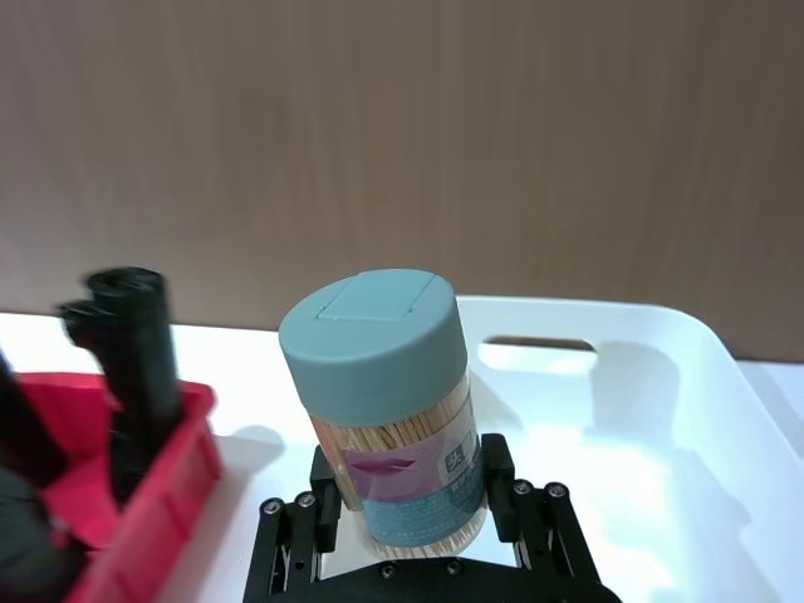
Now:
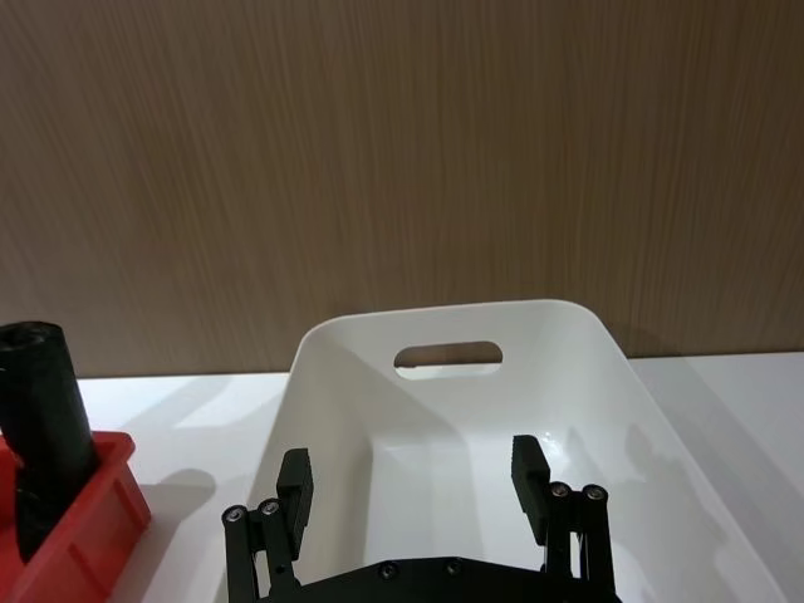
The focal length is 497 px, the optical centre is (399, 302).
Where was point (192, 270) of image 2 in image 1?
[270, 227]
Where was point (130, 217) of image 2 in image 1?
[214, 167]
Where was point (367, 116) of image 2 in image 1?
[476, 84]
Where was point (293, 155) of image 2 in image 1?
[391, 118]
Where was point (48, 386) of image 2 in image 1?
[150, 335]
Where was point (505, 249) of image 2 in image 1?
[597, 237]
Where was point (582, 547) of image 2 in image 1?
on the gripper
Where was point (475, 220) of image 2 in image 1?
[571, 204]
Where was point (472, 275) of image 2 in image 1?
[558, 260]
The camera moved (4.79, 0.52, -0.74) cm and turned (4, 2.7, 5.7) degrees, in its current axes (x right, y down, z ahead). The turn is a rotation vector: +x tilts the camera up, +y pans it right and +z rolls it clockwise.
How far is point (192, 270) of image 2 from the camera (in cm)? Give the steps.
Match in image 1: (270, 227)
Lens distortion: small
Without the rotation = (270, 227) rotated by (-4, -2.7, -5.7) degrees = (241, 276)
Disparity in x = 241 - 192 = 49 px
Pixels from centre = 241 - 399 = -158 px
Depth = (focal length * move right - pixels from centre * move ahead) / disparity = (497 * 4.79 - (-158) * (-0.74)) / 49 = (2380.63 - 116.92) / 49 = 2263.71 / 49 = 46.2 cm
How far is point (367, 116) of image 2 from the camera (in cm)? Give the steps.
Match in image 1: (476, 84)
Lens distortion: small
Without the rotation = (476, 84) rotated by (-4, -2.7, -5.7) degrees = (431, 120)
Disparity in x = 431 - 367 = 64 px
Pixels from centre = 431 - 399 = 32 px
Depth = (focal length * move right - pixels from centre * move ahead) / disparity = (497 * 4.79 - 32 * (-0.74)) / 64 = (2380.63 - (-23.68)) / 64 = 2404.31 / 64 = 37.6 cm
